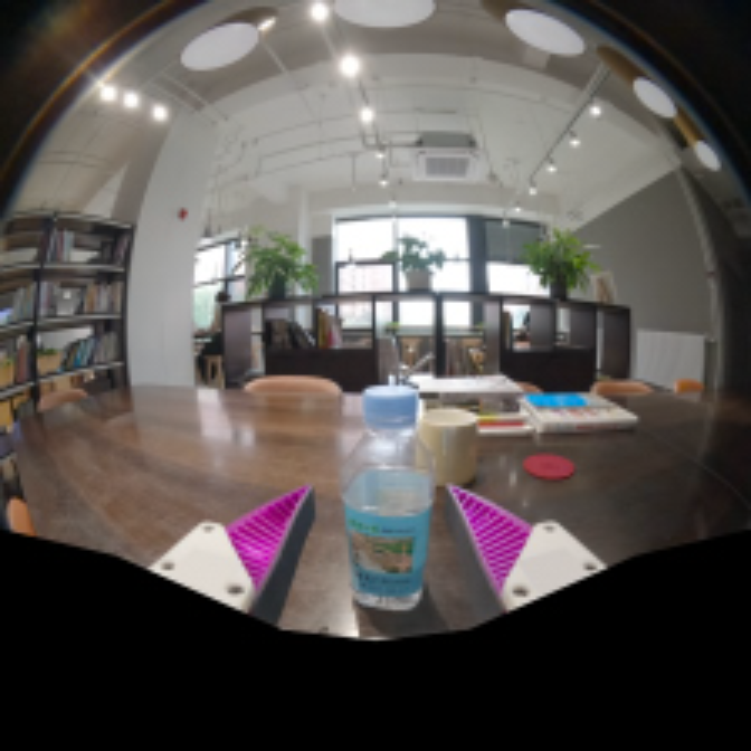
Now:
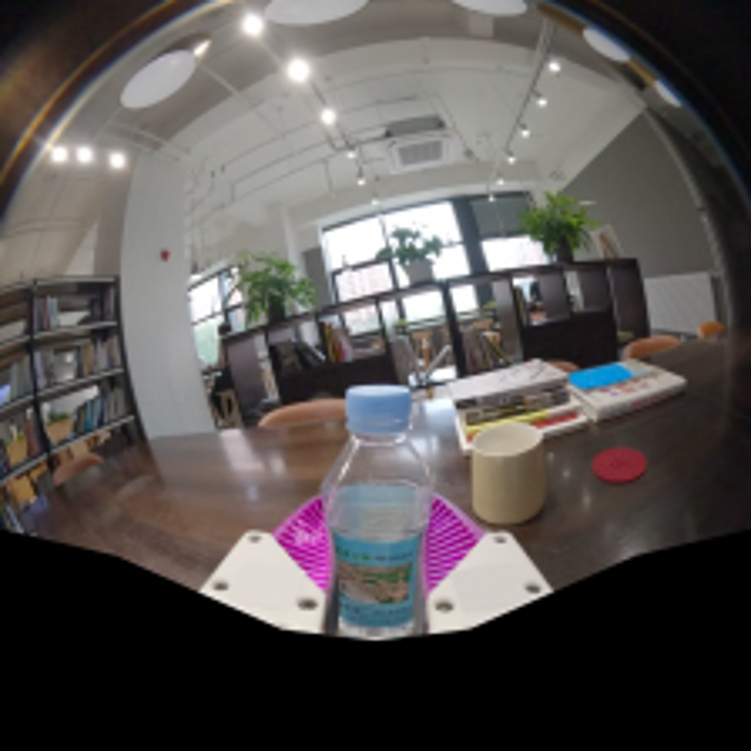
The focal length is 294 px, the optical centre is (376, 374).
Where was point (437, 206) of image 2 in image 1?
[452, 220]
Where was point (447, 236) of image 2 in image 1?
[455, 251]
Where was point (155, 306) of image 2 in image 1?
[163, 262]
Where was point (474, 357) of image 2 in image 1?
[453, 368]
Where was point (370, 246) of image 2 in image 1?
[378, 246]
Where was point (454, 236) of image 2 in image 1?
[462, 252]
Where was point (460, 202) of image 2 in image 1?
[475, 221]
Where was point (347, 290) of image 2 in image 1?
[347, 283]
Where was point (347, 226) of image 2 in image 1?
[360, 221]
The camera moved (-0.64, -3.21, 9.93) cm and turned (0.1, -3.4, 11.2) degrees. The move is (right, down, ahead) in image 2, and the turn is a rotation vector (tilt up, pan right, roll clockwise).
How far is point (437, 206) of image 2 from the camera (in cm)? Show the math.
Same point in image 1: (452, 220)
Lens distortion: too large to triangulate
Estimated depth ≈ 551.6 cm
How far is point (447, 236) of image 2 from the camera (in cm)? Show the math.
Same point in image 1: (455, 251)
Lens distortion: too large to triangulate
Estimated depth ≈ 560.1 cm
